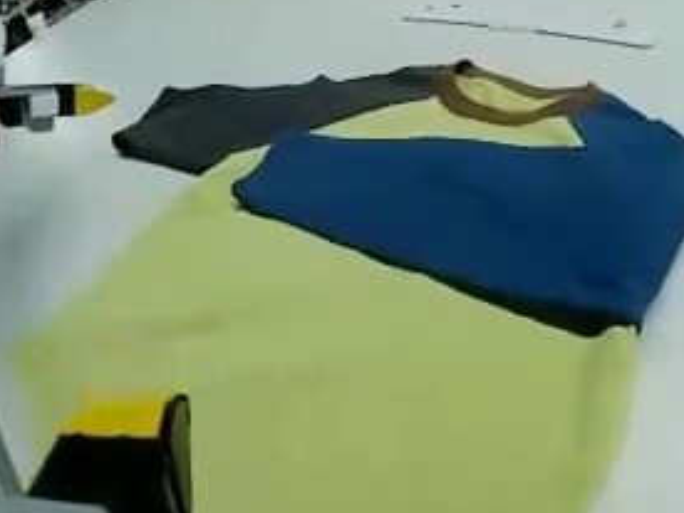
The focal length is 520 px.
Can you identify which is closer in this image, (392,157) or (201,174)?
(392,157)

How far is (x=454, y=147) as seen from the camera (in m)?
0.347

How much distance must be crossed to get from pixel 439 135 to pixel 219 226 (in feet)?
0.569

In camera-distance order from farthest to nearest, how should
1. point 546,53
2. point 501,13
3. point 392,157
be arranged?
point 501,13 > point 546,53 > point 392,157

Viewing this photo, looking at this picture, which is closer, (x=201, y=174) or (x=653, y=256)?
(x=653, y=256)

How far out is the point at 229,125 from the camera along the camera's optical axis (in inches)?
18.68

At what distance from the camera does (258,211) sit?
367mm

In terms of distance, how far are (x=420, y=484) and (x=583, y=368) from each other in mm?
88

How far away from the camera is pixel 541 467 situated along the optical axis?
191 mm

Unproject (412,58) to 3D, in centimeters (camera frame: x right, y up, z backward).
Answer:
(6.4, 19.1, -47.7)

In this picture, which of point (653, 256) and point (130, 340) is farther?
point (130, 340)

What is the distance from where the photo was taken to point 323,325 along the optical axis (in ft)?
0.925

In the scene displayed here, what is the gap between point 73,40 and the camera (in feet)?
3.725

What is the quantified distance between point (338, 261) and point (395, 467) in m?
0.133

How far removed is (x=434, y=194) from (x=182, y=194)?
0.716ft

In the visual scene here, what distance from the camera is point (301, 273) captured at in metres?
0.314

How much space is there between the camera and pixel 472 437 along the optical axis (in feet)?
0.693

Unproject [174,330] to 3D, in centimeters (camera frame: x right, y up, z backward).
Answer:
(-10.5, -4.8, -31.4)

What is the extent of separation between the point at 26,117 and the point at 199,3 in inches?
24.54

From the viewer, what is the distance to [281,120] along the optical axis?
1.474 ft

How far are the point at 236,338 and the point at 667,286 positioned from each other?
0.761ft

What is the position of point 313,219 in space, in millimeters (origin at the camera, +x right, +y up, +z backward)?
(-19, 24, -342)

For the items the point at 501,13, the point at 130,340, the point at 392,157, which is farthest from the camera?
the point at 501,13
